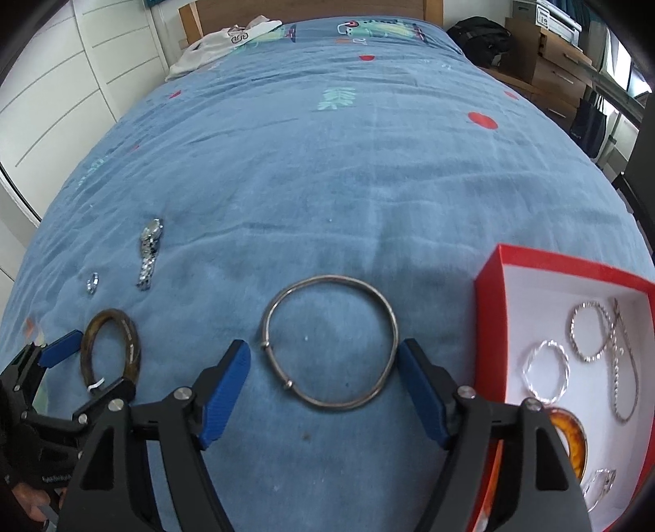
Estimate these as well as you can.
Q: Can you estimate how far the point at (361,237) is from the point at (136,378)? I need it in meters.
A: 0.173
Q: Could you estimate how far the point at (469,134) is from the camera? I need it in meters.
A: 0.213
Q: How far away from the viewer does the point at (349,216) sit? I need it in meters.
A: 0.159
